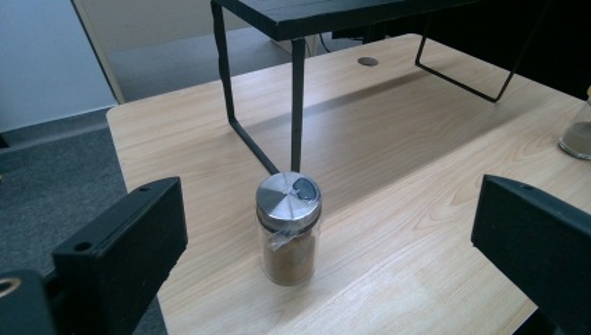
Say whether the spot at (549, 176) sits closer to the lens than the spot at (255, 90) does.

yes

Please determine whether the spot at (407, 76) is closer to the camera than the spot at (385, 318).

no

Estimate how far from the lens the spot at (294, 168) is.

428 millimetres

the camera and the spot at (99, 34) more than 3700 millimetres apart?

no

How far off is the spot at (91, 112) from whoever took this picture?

1693 millimetres

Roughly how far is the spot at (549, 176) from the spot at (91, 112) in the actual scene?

2007 millimetres

